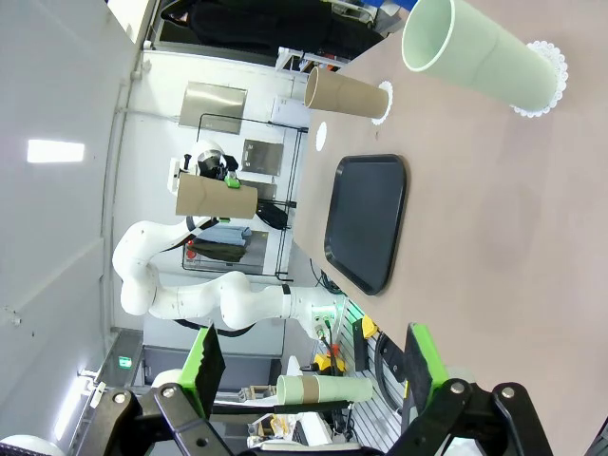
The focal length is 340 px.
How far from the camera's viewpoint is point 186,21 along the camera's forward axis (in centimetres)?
208.9

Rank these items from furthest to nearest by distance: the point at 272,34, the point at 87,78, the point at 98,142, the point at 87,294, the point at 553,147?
the point at 87,294 > the point at 98,142 > the point at 87,78 > the point at 272,34 > the point at 553,147

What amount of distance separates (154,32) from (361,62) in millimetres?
4080

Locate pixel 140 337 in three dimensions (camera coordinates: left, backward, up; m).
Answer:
(2.389, -4.496, -1.464)

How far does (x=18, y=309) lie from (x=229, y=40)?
252.3 cm

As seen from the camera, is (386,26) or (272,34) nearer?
(272,34)

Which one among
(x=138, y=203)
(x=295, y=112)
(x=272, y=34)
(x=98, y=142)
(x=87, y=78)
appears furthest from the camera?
(x=295, y=112)

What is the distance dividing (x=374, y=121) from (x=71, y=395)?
402.9cm

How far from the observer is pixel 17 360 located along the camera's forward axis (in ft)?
5.911

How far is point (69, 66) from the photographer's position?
2020 mm

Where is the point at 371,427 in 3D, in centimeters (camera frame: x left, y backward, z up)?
(-17.9, -82.5, -51.1)

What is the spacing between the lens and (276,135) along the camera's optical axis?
13.759ft

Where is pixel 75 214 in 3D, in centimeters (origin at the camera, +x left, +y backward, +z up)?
(218.4, -279.8, 21.3)

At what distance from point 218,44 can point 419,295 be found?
2.573 meters

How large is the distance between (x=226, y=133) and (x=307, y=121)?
1031 mm

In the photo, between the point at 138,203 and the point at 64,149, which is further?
the point at 138,203

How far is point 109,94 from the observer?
9.892ft

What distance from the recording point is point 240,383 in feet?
15.374

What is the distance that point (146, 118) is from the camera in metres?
3.785

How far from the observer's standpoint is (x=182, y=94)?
3869 millimetres

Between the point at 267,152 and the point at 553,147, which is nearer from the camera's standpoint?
the point at 553,147

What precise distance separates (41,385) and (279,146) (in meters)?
3.724

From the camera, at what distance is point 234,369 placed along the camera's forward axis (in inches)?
181.91
